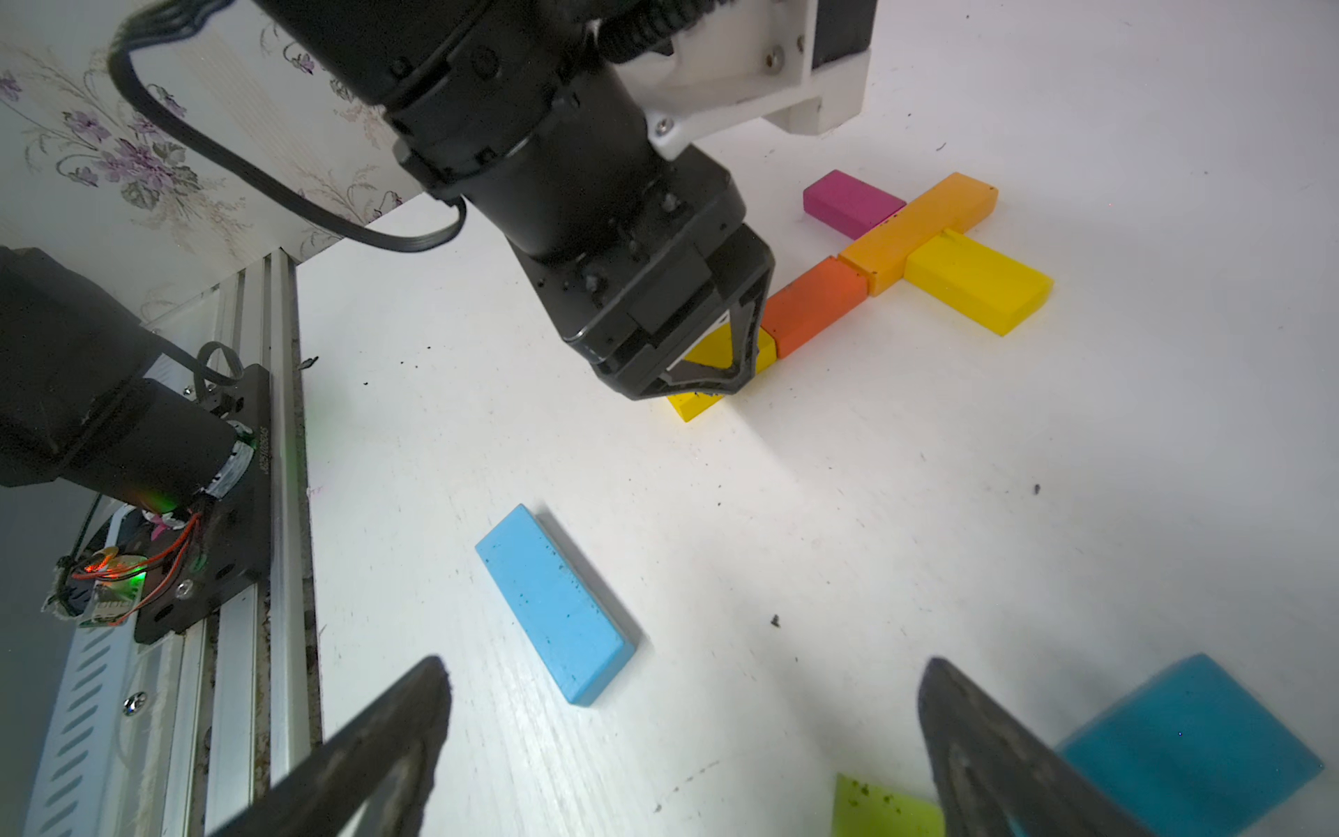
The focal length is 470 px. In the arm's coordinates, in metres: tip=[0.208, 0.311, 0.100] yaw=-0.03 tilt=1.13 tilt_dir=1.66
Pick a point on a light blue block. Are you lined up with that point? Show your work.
Light blue block: pixel (579, 640)
Going straight down, the gripper lands at: (740, 735)
Gap right in the picture: about -0.060 m
Gap up in the picture: about 0.029 m
Picture right, in the arm's axes = (cos(yaw), sin(yaw)) = (cos(-0.03), sin(-0.03)) = (1.000, -0.030)
Picture up, in the arm's axes = (-sin(yaw), cos(yaw)) = (0.030, 1.000)
Move = gap right * picture right + gap up * picture up = -0.060 * (1.000, -0.030) + 0.029 * (0.030, 1.000) = (-0.059, 0.031) m
Goal = tip + move = (0.208, 0.311) + (-0.059, 0.031) = (0.149, 0.342) m
Length of the move = sqrt((-0.059)^2 + 0.031^2) = 0.067 m
Lined up (within 0.02 m)? 0.067 >= 0.02, so no
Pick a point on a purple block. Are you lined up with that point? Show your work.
Purple block: pixel (844, 201)
Going straight down, the gripper lands at: (740, 735)
Gap right in the picture: about 0.089 m
Gap up in the picture: about 0.262 m
Picture right, in the arm's axes = (cos(yaw), sin(yaw)) = (cos(-0.03), sin(-0.03)) = (1.000, -0.030)
Picture up, in the arm's axes = (-sin(yaw), cos(yaw)) = (0.030, 1.000)
Move = gap right * picture right + gap up * picture up = 0.089 * (1.000, -0.030) + 0.262 * (0.030, 1.000) = (0.097, 0.259) m
Goal = tip + move = (0.208, 0.311) + (0.097, 0.259) = (0.305, 0.570) m
Length of the move = sqrt(0.097^2 + 0.259^2) = 0.277 m
Lined up (within 0.02 m)? 0.277 >= 0.02, so no
